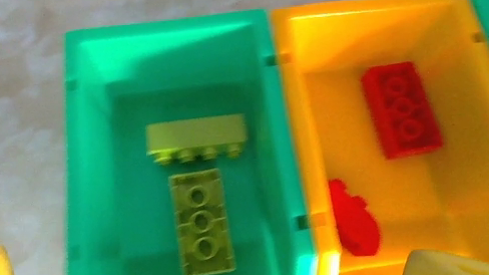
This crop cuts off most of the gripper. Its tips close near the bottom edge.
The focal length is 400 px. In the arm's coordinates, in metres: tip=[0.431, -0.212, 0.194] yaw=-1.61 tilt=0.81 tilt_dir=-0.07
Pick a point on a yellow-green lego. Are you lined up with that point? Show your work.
Yellow-green lego: at (195, 191)
Spot straight below the gripper: (199, 269)
Offset right in the picture ≈ -0.003 m
Offset up in the picture ≈ 0.048 m
Picture right, in the arm's axes = (cos(yaw), sin(yaw)) = (cos(-1.61), sin(-1.61)) = (-0.039, -0.999)
Picture up, in the arm's axes = (-sin(yaw), cos(yaw)) = (0.999, -0.039)
Move = offset right × picture right + offset up × picture up = -0.003 × (-0.039, -0.999) + 0.048 × (0.999, -0.039) = (0.048, 0.001) m
Goal = tip + move = (0.431, -0.212) + (0.048, 0.001) = (0.479, -0.211) m
Length of the move = √(0.048² + 0.001²) = 0.048 m
Lined up (within 0.02 m)? 0.048 ≥ 0.02, so no
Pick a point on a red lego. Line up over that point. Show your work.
Red lego: at (403, 115)
Spot straight below the gripper: (199, 269)
Offset right in the picture ≈ 0.137 m
Offset up in the picture ≈ 0.097 m
Picture right, in the arm's axes = (cos(yaw), sin(yaw)) = (cos(-1.61), sin(-1.61)) = (-0.039, -0.999)
Picture up, in the arm's axes = (-sin(yaw), cos(yaw)) = (0.999, -0.039)
Move = offset right × picture right + offset up × picture up = 0.137 × (-0.039, -0.999) + 0.097 × (0.999, -0.039) = (0.092, -0.141) m
Goal = tip + move = (0.431, -0.212) + (0.092, -0.141) = (0.523, -0.353) m
Length of the move = √(0.092² + (-0.141)²) = 0.168 m
Lined up to begin with (within 0.02 m)? 0.168 ≥ 0.02, so no
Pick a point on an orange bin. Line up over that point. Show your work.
Orange bin: at (458, 199)
Spot straight below the gripper: (199, 269)
Offset right in the picture ≈ 0.165 m
Offset up in the picture ≈ 0.042 m
Picture right, in the arm's axes = (cos(yaw), sin(yaw)) = (cos(-1.61), sin(-1.61)) = (-0.039, -0.999)
Picture up, in the arm's axes = (-sin(yaw), cos(yaw)) = (0.999, -0.039)
Move = offset right × picture right + offset up × picture up = 0.165 × (-0.039, -0.999) + 0.042 × (0.999, -0.039) = (0.036, -0.166) m
Goal = tip + move = (0.431, -0.212) + (0.036, -0.166) = (0.467, -0.378) m
Length of the move = √(0.036² + (-0.166)²) = 0.170 m
Lined up to begin with (within 0.02 m)? 0.170 ≥ 0.02, so no
